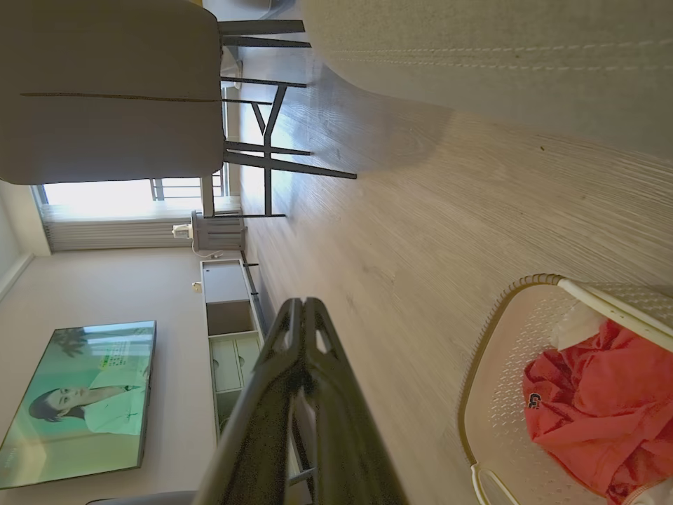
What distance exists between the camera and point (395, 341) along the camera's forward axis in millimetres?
973

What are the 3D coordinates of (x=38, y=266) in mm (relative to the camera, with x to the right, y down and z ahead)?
(-3100, 151, 3304)

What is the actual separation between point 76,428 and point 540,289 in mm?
2516

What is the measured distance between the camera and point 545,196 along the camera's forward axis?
1.755ft

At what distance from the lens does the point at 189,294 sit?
125.82 inches

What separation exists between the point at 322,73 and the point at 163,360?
2.257 meters

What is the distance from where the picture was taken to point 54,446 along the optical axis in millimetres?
1783

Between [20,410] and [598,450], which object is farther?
[20,410]

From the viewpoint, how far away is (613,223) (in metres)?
0.455

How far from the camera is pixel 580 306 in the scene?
1.398 feet

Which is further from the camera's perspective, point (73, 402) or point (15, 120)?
point (73, 402)

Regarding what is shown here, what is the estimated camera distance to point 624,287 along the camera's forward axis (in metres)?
0.439

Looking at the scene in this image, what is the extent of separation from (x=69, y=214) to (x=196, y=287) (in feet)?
5.949

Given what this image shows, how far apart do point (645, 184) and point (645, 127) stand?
1.020ft

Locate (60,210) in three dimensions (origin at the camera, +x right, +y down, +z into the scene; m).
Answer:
(-2.987, -0.454, 3.464)

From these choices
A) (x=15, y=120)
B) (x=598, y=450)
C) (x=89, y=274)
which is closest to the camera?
(x=598, y=450)

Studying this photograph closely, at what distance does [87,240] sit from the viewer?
3.596 m

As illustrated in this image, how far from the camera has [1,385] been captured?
210.7 cm

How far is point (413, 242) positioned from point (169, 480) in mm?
1922

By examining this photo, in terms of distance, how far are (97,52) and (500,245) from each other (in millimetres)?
908

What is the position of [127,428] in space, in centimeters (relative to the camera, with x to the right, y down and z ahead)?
(-124.0, 105.0, 194.9)

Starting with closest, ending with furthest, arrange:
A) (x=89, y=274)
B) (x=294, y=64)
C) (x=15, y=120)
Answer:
(x=15, y=120), (x=294, y=64), (x=89, y=274)
